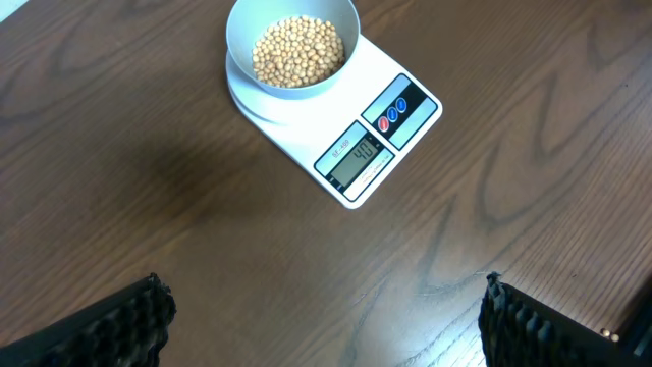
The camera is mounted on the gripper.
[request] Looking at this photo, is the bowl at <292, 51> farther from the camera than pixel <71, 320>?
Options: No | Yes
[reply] Yes
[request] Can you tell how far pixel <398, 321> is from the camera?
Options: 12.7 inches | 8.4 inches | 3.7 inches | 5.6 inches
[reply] 12.7 inches
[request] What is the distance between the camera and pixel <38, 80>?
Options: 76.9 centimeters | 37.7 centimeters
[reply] 37.7 centimeters
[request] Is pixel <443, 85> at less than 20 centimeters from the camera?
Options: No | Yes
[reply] No
